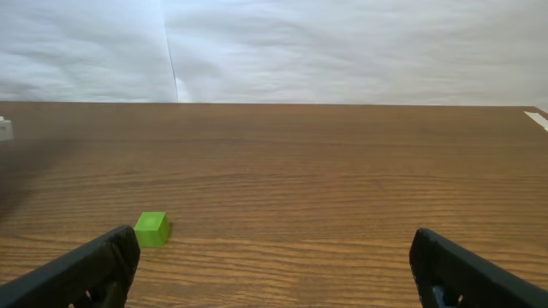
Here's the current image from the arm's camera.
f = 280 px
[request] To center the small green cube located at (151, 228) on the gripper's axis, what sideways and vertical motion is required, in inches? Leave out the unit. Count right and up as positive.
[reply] (-5.1, -5.0)
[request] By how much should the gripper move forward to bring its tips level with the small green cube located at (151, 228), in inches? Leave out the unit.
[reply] 5.7
